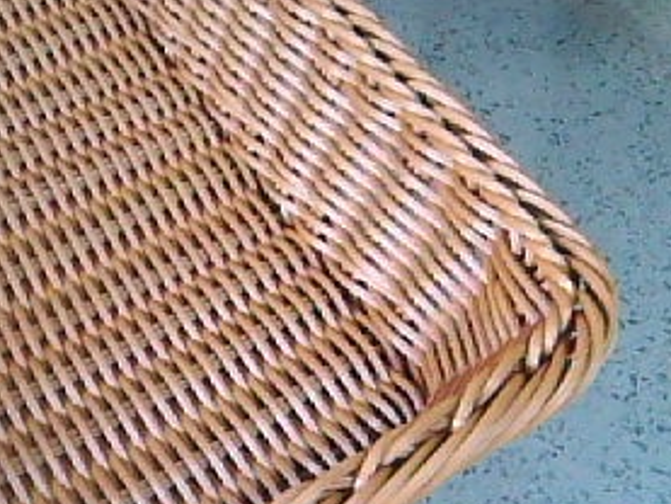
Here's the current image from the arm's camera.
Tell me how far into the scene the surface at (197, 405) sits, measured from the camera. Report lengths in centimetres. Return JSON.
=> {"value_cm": 31.6}
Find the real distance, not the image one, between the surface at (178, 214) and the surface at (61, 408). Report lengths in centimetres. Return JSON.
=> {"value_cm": 7.2}
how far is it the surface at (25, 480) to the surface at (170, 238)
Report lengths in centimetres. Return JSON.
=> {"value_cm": 8.5}
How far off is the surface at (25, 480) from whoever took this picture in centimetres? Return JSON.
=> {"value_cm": 30.6}
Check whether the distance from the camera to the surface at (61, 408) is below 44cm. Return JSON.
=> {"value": true}
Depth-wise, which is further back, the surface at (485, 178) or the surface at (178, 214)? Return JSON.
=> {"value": "surface at (178, 214)"}
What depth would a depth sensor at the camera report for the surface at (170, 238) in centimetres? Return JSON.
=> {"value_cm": 35.4}
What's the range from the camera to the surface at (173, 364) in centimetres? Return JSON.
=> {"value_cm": 32.5}
